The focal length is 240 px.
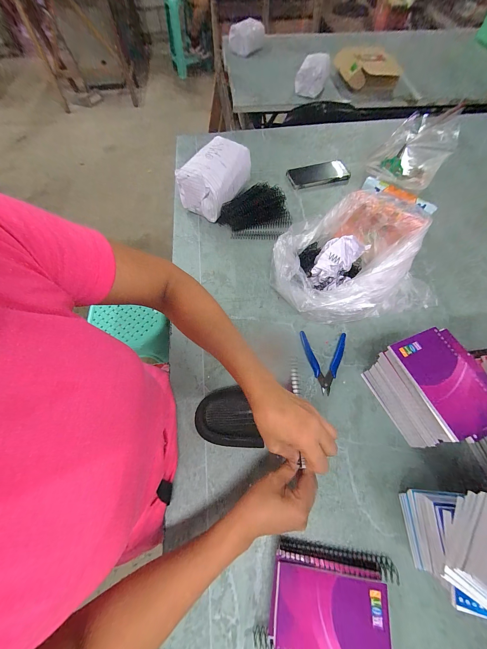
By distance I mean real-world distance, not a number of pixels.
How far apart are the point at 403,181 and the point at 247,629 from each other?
920mm

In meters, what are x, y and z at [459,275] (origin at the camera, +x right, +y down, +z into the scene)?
(0.490, -0.111, 0.535)

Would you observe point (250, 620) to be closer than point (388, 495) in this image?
Yes

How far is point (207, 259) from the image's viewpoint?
0.560 meters

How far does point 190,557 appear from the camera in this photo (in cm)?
26.2

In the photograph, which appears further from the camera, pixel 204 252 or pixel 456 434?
pixel 204 252

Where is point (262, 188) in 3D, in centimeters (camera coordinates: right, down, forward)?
(5.0, -35.3, 61.3)

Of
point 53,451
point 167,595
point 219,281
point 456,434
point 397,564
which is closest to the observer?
point 53,451

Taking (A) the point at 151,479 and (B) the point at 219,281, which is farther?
(B) the point at 219,281

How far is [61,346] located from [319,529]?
401mm

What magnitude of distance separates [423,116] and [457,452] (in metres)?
0.861

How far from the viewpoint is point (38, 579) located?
0.483 feet

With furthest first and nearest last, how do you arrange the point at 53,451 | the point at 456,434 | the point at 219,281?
the point at 219,281, the point at 456,434, the point at 53,451

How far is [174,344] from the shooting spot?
0.459 meters

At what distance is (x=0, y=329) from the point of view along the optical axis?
6.14 inches

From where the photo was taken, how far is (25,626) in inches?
5.56

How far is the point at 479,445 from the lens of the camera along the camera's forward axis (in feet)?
1.134

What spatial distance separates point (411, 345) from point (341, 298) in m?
0.130

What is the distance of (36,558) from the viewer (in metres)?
0.148

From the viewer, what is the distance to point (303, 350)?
18.04 inches

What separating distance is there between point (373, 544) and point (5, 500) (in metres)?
0.427

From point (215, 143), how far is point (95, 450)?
684mm

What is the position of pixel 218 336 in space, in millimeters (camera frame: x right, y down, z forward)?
(-32, 15, 298)
